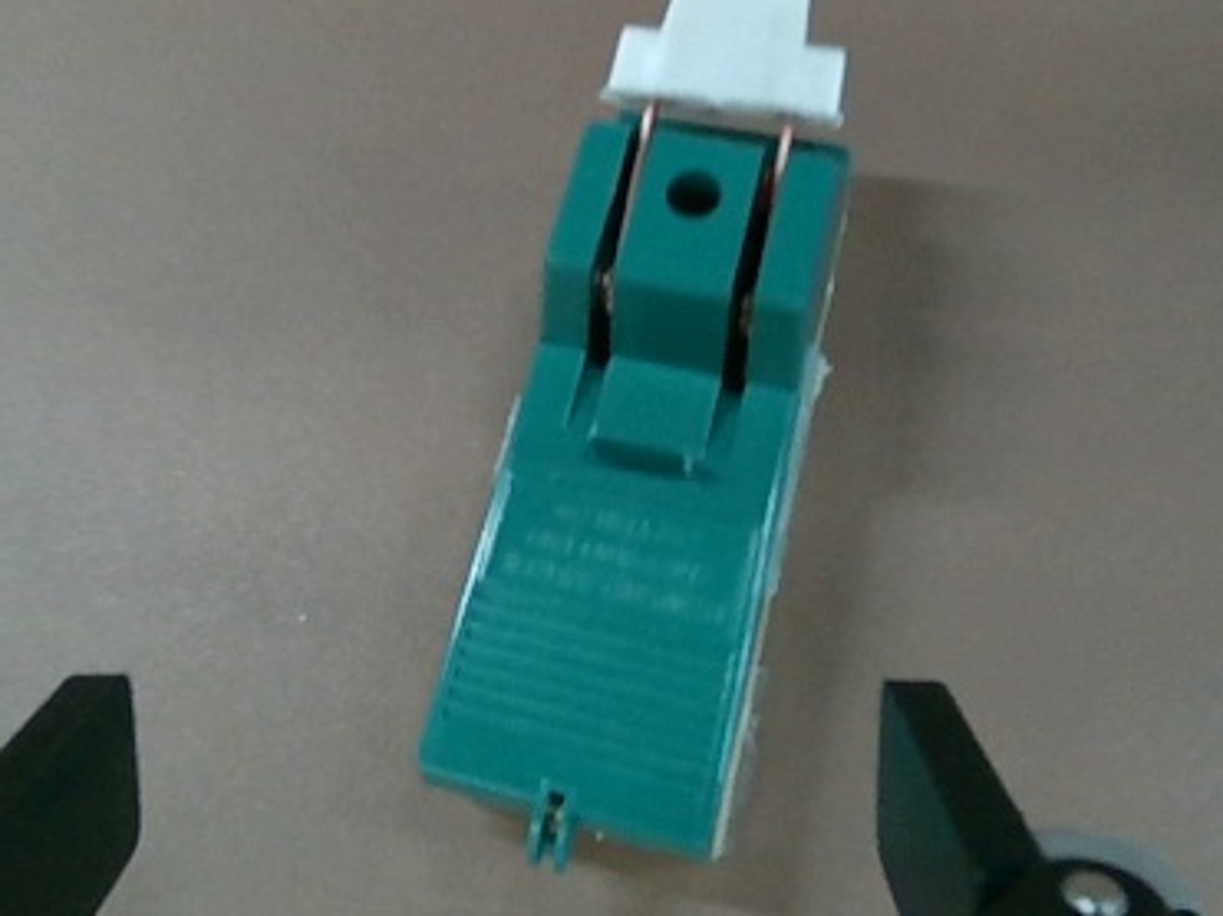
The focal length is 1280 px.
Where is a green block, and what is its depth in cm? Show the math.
Location: (651, 505)
Opposite edges: (527, 385), (803, 448)
Size in pixels = √((803 − 527)² + (448 − 385)²) = 283 px
Actual size ≈ 4.5 cm
Distance from the camera = focal length × actual size ÷ size in pixels = 1280 × 4.5 ÷ 283 = 20.4 cm
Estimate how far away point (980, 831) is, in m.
0.116
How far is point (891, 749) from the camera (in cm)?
14.3
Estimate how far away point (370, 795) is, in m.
0.207
